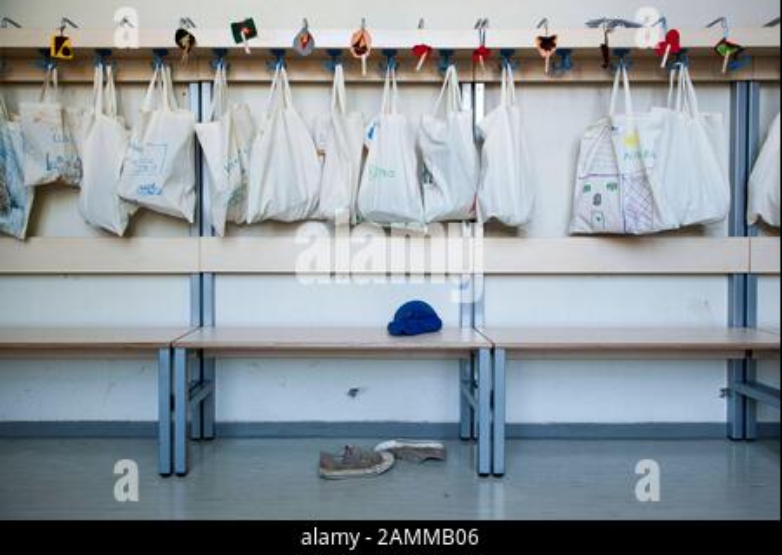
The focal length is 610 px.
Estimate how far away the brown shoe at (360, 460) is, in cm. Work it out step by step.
Edge pixels: (318, 464), (395, 457)
Real size across the line of sight ≈ 26.8 cm
Apparent size = √((395 - 318)² + (464 - 457)²) = 77 px
Distance from the camera = focal length × real size / apparent size = 610 × 26.8 / 77 = 212.3 cm
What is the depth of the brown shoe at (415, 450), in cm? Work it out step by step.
Edge pixels: (375, 450), (446, 450)
Real size across the line of sight ≈ 26.1 cm
Apparent size = 446 - 375 = 71 px
Distance from the camera = focal length × real size / apparent size = 610 × 26.1 / 71 = 224.2 cm
